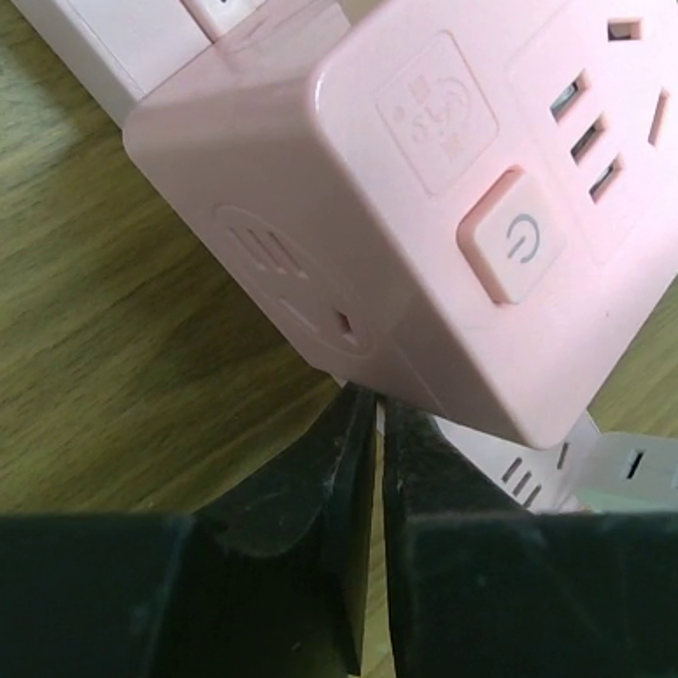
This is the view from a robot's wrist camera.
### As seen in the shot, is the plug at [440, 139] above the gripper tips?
Yes.

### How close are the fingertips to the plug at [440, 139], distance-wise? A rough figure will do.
About 3 in.

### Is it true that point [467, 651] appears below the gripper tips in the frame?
Yes.

